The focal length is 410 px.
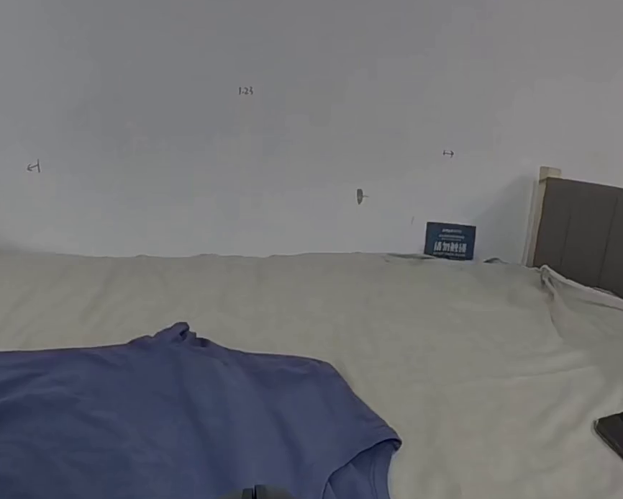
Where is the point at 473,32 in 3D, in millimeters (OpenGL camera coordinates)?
(523, 700, -1147)

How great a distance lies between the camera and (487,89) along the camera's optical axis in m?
1.19

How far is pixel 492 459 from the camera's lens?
0.35m

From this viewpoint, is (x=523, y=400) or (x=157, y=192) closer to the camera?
(x=523, y=400)

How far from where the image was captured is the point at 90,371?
41.9 centimetres

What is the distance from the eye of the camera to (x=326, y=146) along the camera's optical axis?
116.4 cm

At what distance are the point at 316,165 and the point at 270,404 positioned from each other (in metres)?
0.87

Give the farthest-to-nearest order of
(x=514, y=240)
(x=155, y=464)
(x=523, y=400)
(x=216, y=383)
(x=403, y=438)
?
(x=514, y=240), (x=523, y=400), (x=216, y=383), (x=403, y=438), (x=155, y=464)

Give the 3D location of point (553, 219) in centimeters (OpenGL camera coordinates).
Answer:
(73.3, 11.1, -111.8)

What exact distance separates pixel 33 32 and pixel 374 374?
4.299 ft

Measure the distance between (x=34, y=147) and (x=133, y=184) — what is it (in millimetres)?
346

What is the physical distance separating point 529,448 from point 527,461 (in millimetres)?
22

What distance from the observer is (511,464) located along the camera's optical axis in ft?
1.12

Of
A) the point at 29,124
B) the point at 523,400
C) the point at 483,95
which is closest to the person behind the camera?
the point at 523,400

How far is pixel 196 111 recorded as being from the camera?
1089 mm

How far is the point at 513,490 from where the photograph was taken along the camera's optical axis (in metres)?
0.30

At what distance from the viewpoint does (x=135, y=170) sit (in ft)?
3.58

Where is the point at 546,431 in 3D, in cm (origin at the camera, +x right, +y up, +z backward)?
(27.6, -19.4, -39.1)

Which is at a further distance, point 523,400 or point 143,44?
point 143,44

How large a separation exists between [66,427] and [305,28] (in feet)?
3.71

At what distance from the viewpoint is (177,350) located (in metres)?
0.47

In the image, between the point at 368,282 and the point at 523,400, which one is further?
the point at 368,282

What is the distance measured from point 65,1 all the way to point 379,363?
1288mm
